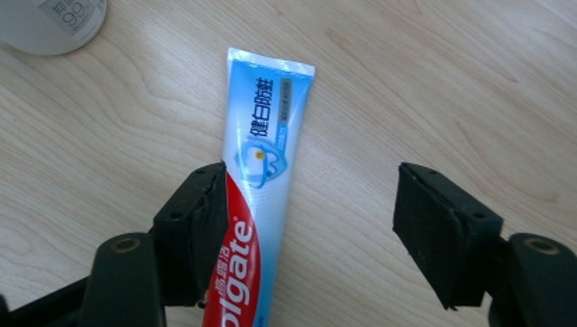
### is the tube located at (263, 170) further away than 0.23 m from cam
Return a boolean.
false

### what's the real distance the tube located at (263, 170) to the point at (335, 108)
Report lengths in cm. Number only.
7.2

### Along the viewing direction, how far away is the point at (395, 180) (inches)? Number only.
8.5

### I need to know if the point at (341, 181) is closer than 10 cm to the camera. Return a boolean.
false

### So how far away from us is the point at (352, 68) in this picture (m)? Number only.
0.216

